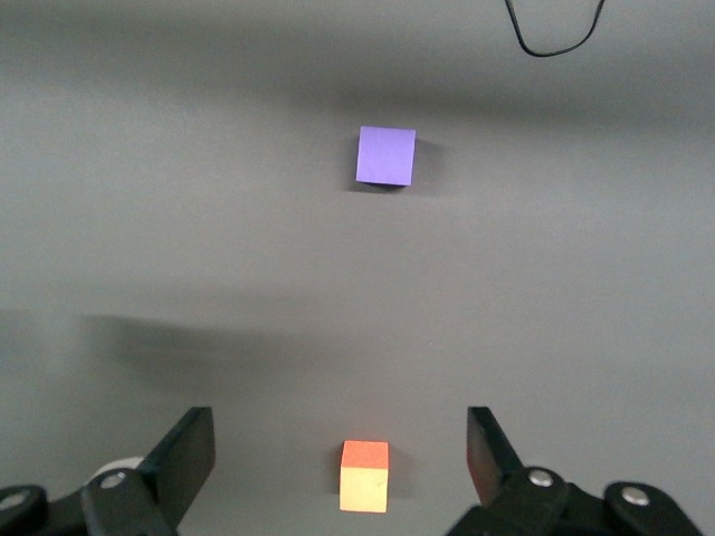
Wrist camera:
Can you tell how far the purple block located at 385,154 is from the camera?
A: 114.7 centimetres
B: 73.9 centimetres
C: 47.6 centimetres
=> C
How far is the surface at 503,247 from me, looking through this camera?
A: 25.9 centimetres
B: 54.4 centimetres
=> B
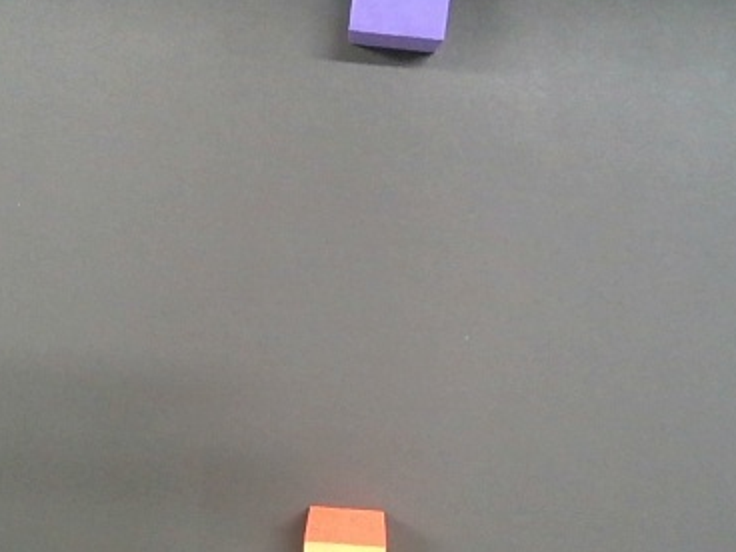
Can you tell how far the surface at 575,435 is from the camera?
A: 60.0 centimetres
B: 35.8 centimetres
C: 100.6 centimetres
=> A
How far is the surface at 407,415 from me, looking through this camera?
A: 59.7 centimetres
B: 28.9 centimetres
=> A
